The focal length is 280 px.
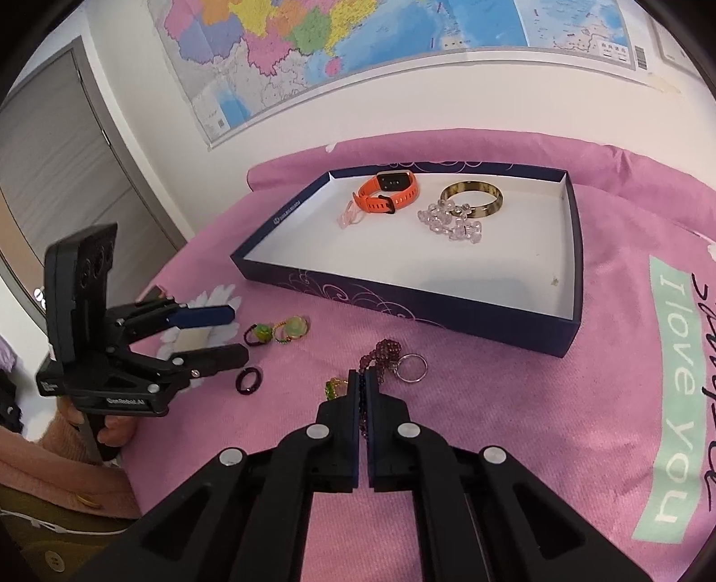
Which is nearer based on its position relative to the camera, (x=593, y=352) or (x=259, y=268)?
(x=593, y=352)

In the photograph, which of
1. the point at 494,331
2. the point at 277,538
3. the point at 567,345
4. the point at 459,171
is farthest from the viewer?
the point at 459,171

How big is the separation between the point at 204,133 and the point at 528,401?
0.89 meters

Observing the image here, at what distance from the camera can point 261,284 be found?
0.867 feet

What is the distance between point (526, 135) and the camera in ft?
0.81

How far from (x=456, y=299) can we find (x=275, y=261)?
0.21m

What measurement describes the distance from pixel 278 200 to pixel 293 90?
0.696ft

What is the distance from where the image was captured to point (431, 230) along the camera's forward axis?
23.0 centimetres

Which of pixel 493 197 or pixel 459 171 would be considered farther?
pixel 459 171

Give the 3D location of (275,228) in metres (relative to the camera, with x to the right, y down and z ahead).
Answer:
(-0.095, -0.074, 0.305)

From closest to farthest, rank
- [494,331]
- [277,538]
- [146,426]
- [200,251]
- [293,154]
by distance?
[277,538] < [494,331] < [146,426] < [200,251] < [293,154]

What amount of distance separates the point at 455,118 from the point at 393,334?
307 millimetres

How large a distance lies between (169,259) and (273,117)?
3.756 ft

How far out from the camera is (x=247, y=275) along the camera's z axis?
272 millimetres

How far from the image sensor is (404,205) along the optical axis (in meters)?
0.27

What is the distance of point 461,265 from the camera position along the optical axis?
0.19 m

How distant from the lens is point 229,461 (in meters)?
0.06

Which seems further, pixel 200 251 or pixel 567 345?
pixel 200 251

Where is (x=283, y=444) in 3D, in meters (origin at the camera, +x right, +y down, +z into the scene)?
(-0.021, 0.043, 0.066)

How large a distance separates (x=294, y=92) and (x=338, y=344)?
45.6cm

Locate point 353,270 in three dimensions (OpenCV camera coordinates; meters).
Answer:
(-0.004, -0.017, 0.227)

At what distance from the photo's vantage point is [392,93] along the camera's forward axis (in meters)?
0.32

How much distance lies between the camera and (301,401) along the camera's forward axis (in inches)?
6.17
